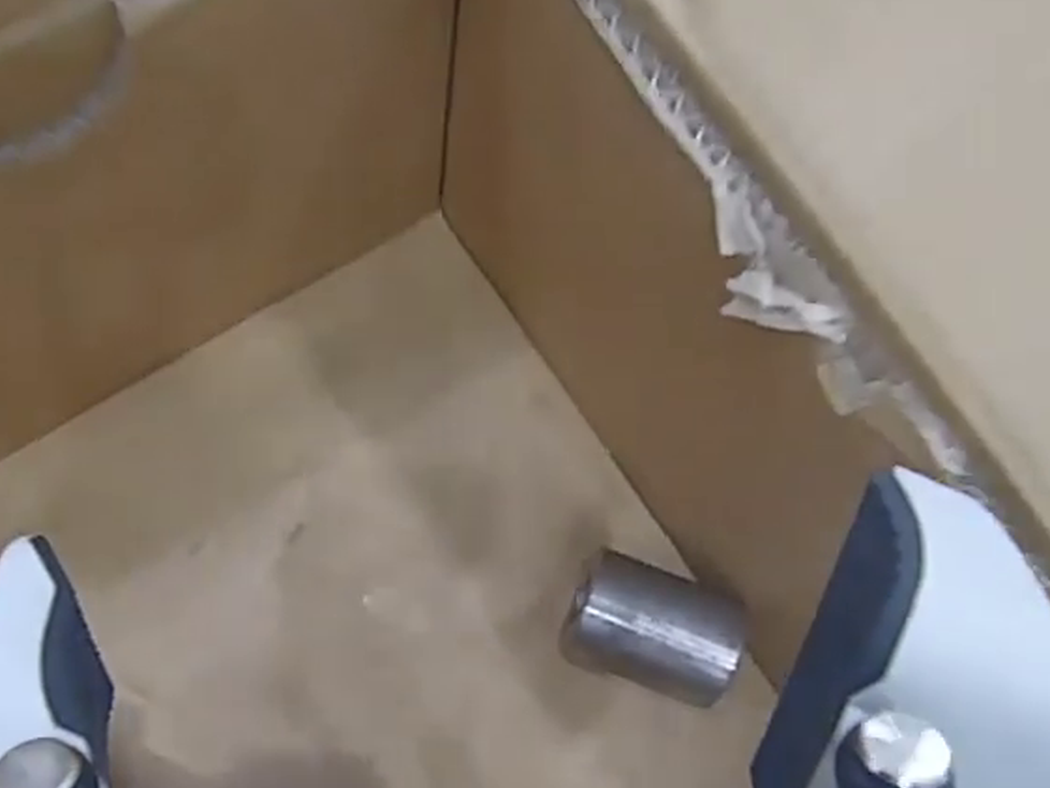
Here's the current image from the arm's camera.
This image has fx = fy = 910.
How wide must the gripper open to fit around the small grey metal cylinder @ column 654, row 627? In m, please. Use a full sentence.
To grasp the small grey metal cylinder @ column 654, row 627, the gripper must open about 0.037 metres.
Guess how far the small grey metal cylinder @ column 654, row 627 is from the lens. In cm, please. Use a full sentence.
Relative to the camera, the small grey metal cylinder @ column 654, row 627 sits at a depth of 28.5 centimetres.
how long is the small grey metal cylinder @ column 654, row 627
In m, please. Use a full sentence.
Based on the photo, the length of the small grey metal cylinder @ column 654, row 627 is estimated at 0.058 metres.
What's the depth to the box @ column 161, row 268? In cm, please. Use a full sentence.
The box @ column 161, row 268 is at a depth of 27.5 centimetres.
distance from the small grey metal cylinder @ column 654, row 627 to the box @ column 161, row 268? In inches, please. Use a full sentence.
The small grey metal cylinder @ column 654, row 627 and the box @ column 161, row 268 are 7.4 inches apart.
